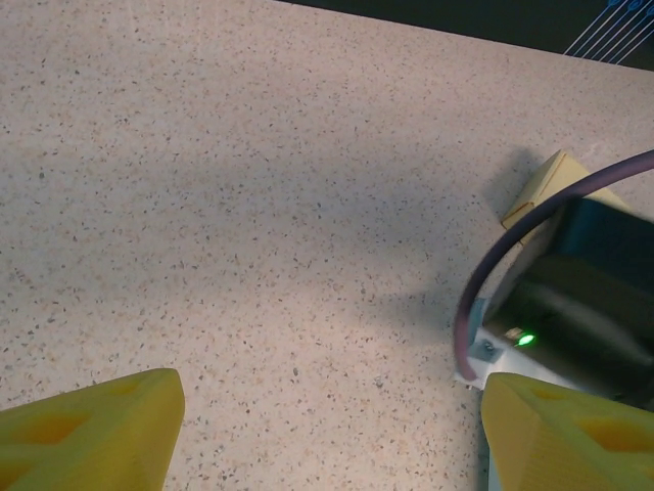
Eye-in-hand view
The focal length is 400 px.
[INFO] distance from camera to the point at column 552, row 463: 7 centimetres
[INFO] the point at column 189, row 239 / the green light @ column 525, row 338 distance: 24 centimetres
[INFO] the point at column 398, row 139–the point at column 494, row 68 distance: 22 centimetres
